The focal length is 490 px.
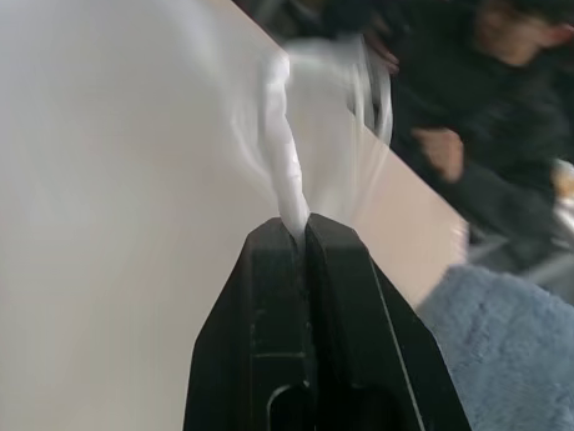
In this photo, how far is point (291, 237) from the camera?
0.09m

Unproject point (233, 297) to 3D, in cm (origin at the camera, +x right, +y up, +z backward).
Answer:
(-0.8, -1.2, -7.0)

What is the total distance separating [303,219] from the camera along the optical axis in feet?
0.29

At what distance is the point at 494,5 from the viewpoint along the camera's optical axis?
94.0 cm

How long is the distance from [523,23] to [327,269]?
1021 millimetres

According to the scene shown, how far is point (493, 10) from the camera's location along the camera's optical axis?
0.94 m

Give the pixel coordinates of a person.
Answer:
(487, 116)

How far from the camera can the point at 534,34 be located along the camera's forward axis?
93.2cm

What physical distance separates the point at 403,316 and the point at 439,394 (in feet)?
0.04

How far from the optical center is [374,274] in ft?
0.24

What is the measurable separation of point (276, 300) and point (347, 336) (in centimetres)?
1.1

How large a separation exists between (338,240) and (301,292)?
0.01 meters

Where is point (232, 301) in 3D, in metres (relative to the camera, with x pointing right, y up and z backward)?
(-0.008, -0.012, -0.070)

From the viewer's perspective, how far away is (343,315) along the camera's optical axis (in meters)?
0.07

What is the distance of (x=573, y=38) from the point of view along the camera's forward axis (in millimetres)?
951
